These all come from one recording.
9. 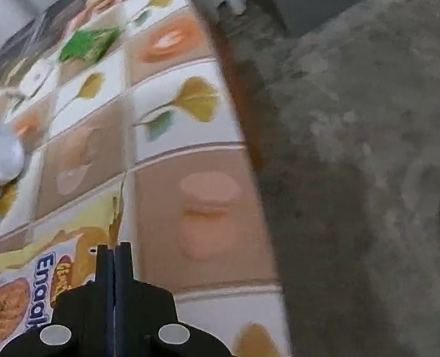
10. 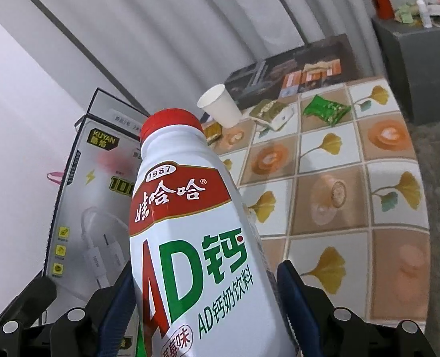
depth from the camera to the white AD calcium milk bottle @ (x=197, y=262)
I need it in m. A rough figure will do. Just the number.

0.08

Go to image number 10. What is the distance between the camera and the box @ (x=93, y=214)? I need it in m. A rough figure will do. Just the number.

0.14

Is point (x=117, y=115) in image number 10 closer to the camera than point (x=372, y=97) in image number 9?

Yes.

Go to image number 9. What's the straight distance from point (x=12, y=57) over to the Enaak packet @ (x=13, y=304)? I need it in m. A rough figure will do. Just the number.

0.85

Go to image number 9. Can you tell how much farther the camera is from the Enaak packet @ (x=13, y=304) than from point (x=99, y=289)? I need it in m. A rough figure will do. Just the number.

0.04

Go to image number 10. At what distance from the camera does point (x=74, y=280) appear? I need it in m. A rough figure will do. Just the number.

0.13

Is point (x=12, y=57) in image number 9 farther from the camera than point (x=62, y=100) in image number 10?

No.

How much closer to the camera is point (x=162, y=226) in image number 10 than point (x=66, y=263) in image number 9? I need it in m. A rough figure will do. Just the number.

0.06

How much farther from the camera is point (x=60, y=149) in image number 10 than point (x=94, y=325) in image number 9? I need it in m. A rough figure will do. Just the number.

1.35

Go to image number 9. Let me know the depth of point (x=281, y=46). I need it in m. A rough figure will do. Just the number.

1.03

